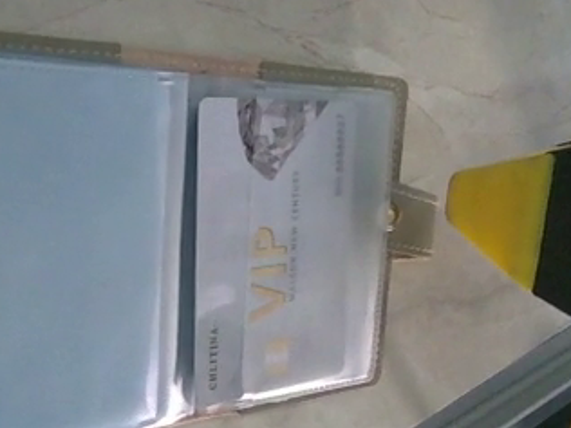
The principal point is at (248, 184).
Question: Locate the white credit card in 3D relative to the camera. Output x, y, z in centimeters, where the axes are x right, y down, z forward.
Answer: (0.8, 0.7, 20.3)

